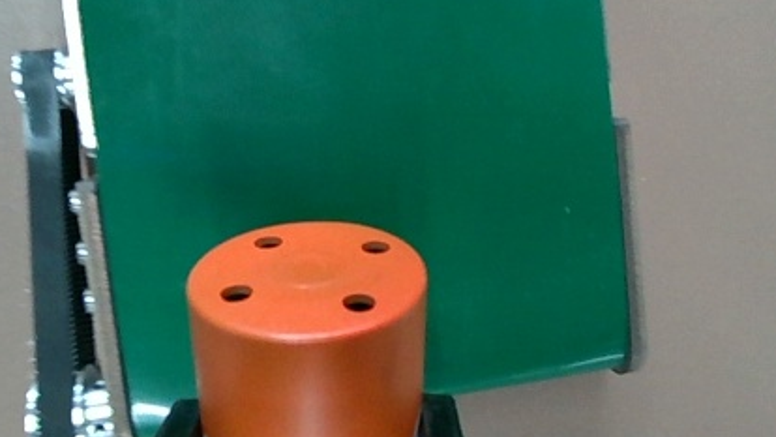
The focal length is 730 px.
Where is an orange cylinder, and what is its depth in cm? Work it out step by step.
Position in the image: (306, 308)
Edge pixels: (201, 413), (418, 413)
Apparent span = 418 - 201 = 217 px
Physical span: about 4.0 cm
Distance = focal length * physical span / apparent span = 730 * 4.0 / 217 = 13.5 cm
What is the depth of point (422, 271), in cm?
13.8
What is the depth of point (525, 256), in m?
0.216
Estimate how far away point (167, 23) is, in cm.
19.8
